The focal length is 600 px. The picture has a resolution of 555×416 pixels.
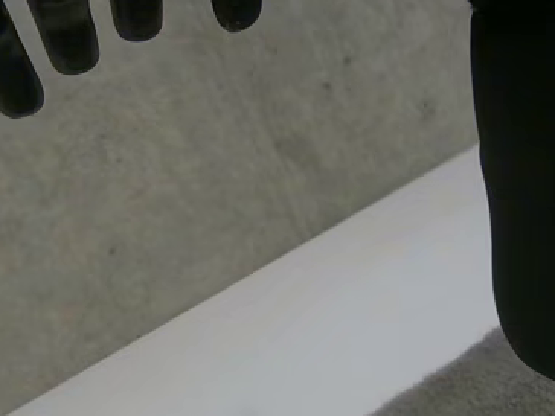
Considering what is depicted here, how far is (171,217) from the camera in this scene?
65.9 centimetres

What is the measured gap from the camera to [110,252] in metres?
0.64

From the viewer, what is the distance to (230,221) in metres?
0.68

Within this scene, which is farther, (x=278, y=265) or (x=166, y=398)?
(x=278, y=265)

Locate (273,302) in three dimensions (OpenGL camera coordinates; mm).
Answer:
(-4, -93, -580)

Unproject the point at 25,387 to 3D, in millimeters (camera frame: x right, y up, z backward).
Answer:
(-268, -191, -611)

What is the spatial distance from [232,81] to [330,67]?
121 millimetres

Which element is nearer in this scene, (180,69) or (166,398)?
(166,398)

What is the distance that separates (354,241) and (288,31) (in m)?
0.25

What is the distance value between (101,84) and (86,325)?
0.26 metres

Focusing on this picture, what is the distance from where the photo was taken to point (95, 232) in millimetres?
631

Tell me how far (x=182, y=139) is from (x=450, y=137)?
0.35 m

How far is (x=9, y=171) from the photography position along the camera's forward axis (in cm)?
59.9

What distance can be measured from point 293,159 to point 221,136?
90mm

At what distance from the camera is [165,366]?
545mm

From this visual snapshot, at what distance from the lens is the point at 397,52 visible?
749mm

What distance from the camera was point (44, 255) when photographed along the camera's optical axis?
614 mm

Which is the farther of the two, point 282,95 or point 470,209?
point 282,95

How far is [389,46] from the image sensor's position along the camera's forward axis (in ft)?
2.44

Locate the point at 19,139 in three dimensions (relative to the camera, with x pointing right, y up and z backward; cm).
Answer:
(-26.1, 6.9, -60.0)

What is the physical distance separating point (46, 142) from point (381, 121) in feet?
1.28
